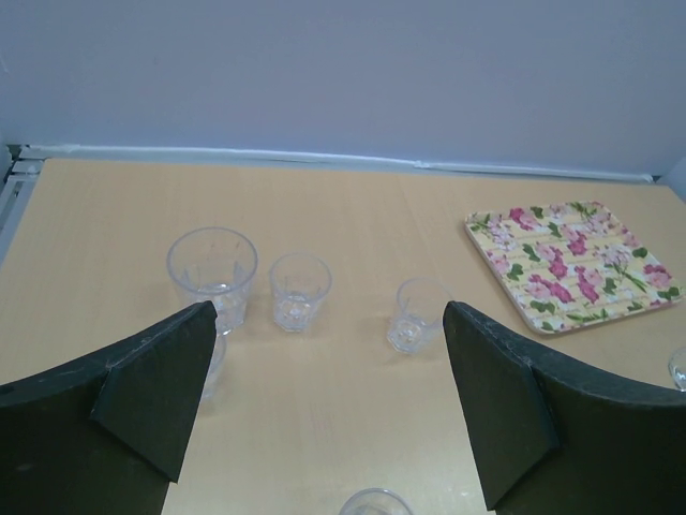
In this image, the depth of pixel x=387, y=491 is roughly 13 inches.
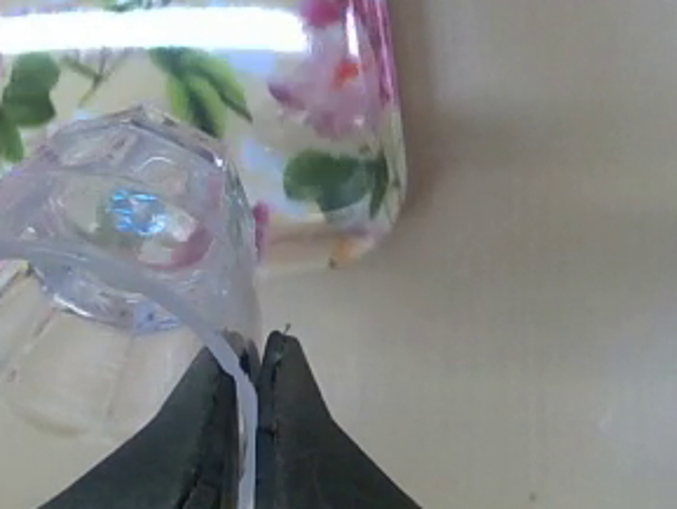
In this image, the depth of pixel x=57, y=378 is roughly 8 inches.
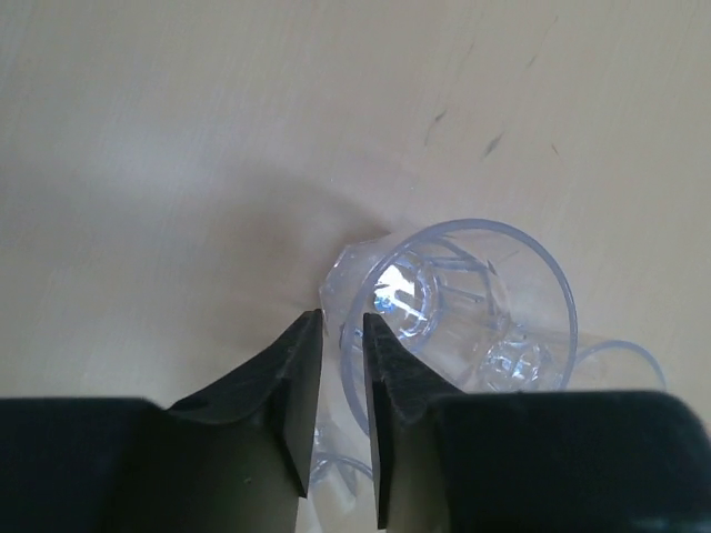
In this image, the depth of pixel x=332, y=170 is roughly 8 inches.
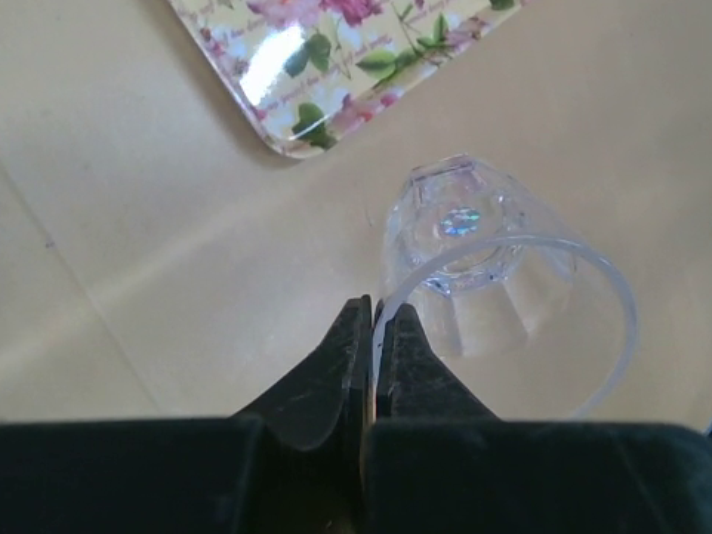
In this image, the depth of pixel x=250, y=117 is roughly 10 inches.
